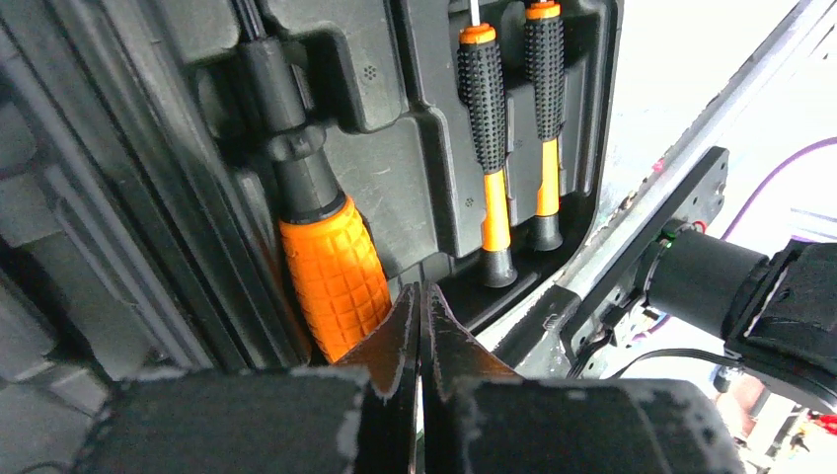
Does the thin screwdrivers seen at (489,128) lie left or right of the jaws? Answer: right
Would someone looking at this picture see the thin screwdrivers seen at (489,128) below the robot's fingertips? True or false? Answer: false
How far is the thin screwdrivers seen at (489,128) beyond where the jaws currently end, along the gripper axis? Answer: 0.033 metres
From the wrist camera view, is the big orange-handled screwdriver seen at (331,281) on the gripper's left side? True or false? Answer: true
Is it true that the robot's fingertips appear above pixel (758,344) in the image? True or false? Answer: true
